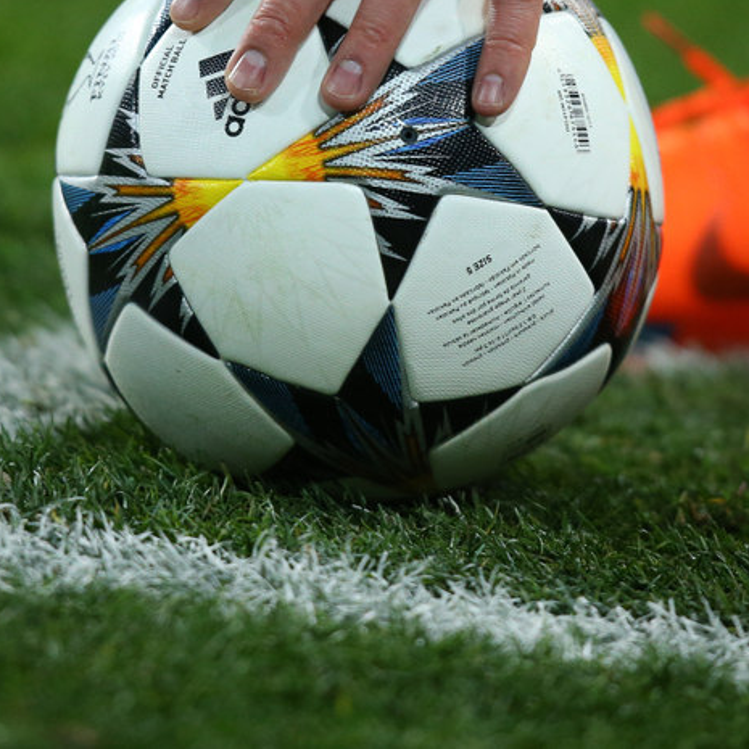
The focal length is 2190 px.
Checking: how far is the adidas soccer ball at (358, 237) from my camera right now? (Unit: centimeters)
Approximately 72.8 cm.
